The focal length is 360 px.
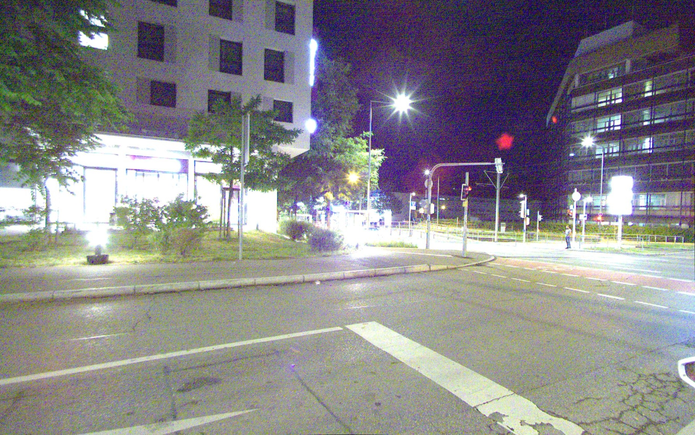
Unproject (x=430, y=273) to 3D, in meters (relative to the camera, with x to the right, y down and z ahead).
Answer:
(2.18, 1.38, 9.64)

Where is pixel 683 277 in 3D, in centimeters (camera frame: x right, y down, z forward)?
(936, 155, 1000)

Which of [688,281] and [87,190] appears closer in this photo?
[688,281]

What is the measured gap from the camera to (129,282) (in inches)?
251

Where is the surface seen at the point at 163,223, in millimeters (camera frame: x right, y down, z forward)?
(-5734, 98, 10954)

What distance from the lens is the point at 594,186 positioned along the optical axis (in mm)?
55312

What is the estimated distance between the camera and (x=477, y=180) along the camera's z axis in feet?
122

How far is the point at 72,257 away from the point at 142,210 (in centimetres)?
292

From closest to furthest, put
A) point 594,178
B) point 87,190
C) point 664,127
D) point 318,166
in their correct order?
point 87,190
point 318,166
point 664,127
point 594,178

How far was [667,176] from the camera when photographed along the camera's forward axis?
47803 mm

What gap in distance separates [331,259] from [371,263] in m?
1.21

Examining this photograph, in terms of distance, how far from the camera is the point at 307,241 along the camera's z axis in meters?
12.4

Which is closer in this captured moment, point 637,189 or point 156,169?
point 156,169

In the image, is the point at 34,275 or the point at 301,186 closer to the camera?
the point at 34,275

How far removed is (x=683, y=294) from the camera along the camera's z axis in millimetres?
7643

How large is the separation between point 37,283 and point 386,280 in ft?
21.2

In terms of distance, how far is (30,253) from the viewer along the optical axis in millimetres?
8403

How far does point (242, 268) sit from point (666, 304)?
853 cm

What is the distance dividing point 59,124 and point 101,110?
83.3 inches

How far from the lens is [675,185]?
47.1 meters

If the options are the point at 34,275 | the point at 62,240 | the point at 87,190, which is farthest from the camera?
the point at 87,190

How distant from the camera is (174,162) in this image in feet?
62.8

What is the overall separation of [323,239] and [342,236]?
1037mm
